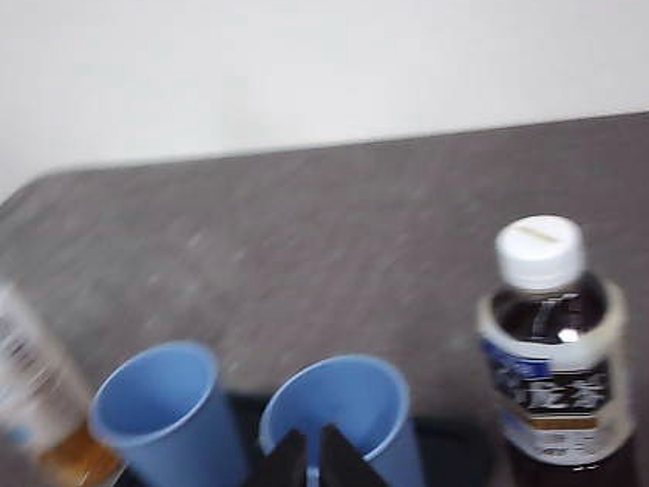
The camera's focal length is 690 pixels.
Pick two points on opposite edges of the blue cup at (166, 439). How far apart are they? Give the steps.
True size ≈ 7.4 cm
Endpoints: (136, 473), (218, 384)
Size in the image = √((218 - 136)² + (473 - 384)²) = 121 px
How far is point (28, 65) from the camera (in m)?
0.926
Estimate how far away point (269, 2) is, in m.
0.754
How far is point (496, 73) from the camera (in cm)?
72.2
